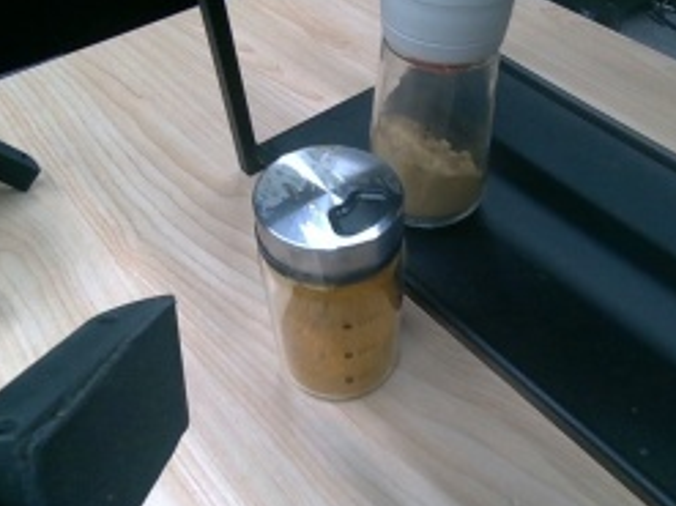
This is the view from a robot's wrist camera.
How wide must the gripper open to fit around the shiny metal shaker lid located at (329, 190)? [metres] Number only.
0.050
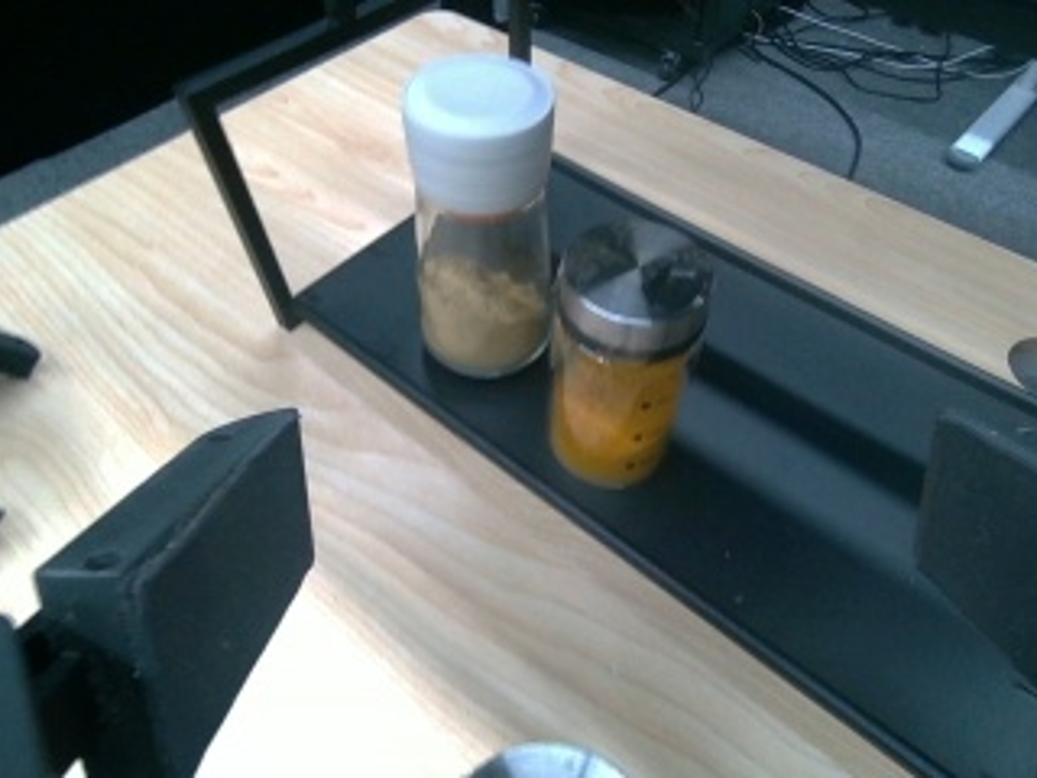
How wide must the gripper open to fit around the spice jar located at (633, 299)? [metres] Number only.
0.052
